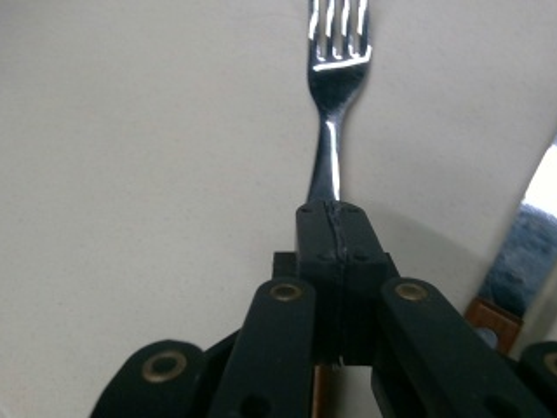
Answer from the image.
Camera-to-surface at (x=448, y=23) range in metres? Leave out the unit. 0.13
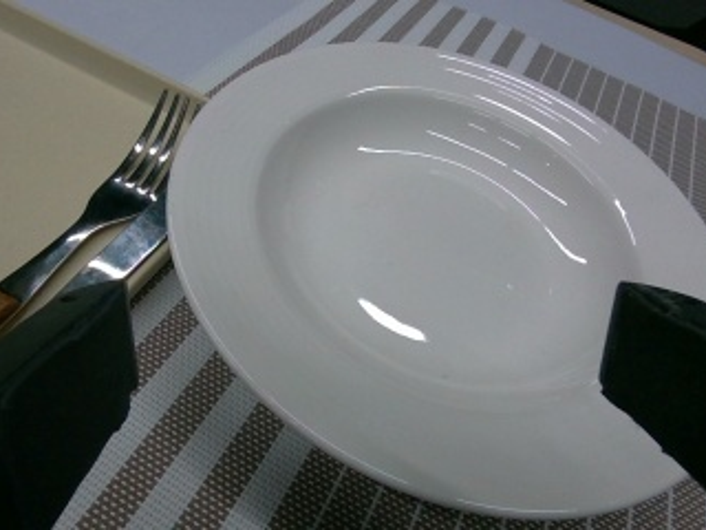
Camera-to-surface at (x=629, y=436) range in metres? Leave out the unit. 0.14
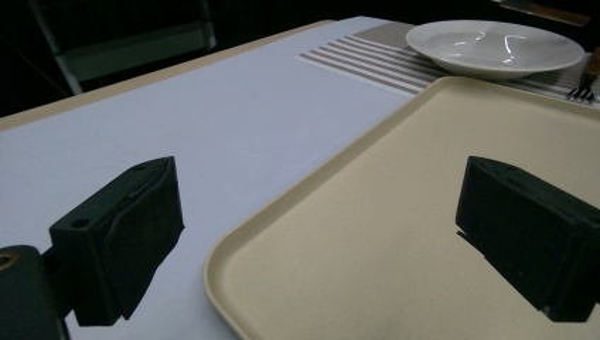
Camera-to-surface at (x=470, y=78) range in metres? Leave out the unit. 0.36
